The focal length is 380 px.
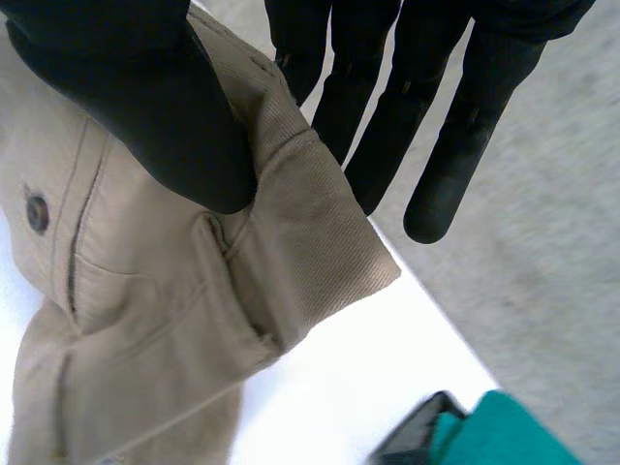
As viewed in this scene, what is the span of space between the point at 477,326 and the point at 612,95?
1.359 feet

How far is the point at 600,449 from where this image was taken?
610mm

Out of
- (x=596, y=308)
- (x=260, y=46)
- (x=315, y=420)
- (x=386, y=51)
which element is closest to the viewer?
(x=315, y=420)

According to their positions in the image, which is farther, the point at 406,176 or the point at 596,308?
the point at 406,176

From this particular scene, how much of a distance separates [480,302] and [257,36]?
72.7 centimetres

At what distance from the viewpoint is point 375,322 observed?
1.845 ft

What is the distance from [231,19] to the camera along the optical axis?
2.928ft

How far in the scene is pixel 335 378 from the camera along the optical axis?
17.63 inches

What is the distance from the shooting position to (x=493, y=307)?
66.5 centimetres

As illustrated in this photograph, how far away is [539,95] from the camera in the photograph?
1.884ft

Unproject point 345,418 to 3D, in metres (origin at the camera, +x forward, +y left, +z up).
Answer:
(0.421, -0.043, -0.209)

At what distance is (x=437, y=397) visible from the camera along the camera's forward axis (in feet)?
1.520

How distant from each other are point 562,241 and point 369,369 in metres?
0.370

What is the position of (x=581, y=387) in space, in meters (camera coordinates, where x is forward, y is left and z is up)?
(0.608, -0.443, -0.254)

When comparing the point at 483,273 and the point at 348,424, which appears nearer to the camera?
the point at 348,424

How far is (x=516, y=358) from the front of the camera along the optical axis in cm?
65.8

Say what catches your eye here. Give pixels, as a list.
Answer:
- khaki cloth (282,233)

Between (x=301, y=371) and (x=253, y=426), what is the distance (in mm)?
84
